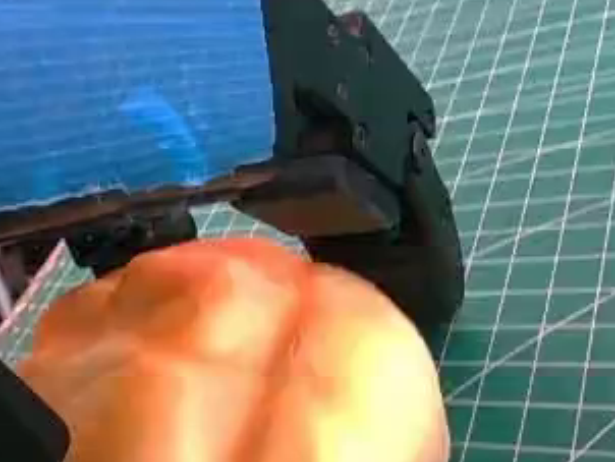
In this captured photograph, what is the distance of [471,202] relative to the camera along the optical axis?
202 mm

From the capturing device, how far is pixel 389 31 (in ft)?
0.948

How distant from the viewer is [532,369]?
0.512 ft

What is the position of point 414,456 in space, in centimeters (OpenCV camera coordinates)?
(1.7, 3.6, 12.4)

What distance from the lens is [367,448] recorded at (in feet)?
0.395

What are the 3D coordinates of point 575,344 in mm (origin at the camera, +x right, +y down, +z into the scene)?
(52, 22, 156)

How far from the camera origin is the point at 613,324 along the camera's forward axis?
0.157 metres

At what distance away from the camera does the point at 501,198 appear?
0.198 metres

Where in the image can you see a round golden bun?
(241, 422)

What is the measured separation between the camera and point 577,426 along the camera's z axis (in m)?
0.143

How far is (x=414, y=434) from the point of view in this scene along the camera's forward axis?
0.125 m

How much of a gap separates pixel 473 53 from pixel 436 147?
0.045 meters
